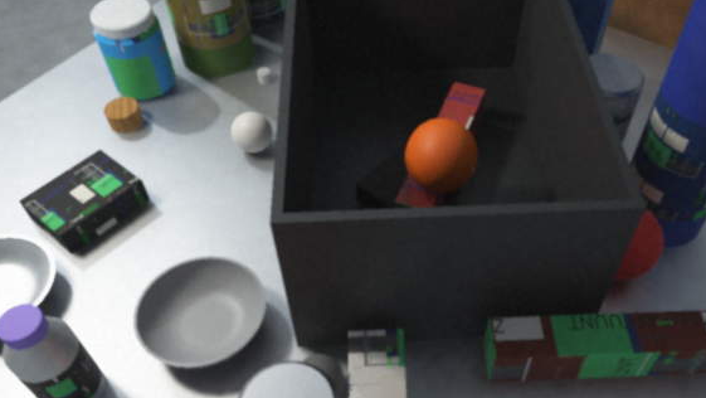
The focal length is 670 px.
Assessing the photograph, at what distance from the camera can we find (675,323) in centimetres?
53.3

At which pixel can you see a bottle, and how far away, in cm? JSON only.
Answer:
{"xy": [50, 362], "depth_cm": 49.9}

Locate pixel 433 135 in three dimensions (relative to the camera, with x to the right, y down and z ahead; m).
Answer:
(0.072, -0.056, 0.594)

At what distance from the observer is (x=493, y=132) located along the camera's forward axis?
2.459 ft

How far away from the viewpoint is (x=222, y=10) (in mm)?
774

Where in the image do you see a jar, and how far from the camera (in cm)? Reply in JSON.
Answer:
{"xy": [134, 47], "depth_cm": 75.3}

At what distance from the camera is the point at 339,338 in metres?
0.58

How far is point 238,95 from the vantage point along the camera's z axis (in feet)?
2.66

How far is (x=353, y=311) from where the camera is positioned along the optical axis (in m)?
0.55

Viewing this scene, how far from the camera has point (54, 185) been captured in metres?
0.69

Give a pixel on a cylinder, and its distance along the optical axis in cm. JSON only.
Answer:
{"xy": [123, 115], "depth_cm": 76.2}

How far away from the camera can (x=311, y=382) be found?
0.43 m
